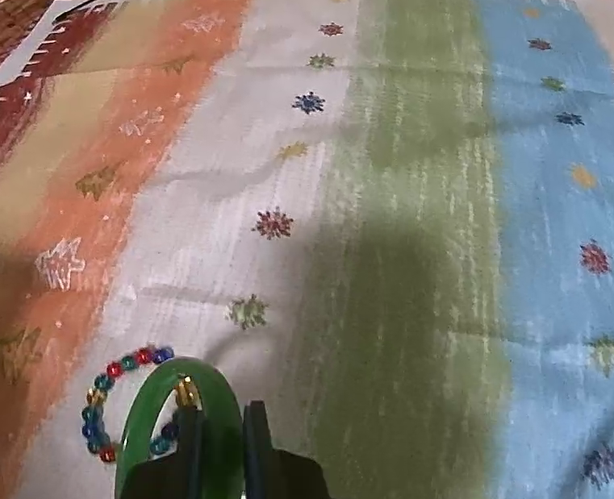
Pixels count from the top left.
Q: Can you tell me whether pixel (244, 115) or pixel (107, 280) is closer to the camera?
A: Pixel (107, 280), by the look of it.
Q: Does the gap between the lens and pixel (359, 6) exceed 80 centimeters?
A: No
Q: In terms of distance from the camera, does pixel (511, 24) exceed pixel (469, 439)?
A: Yes
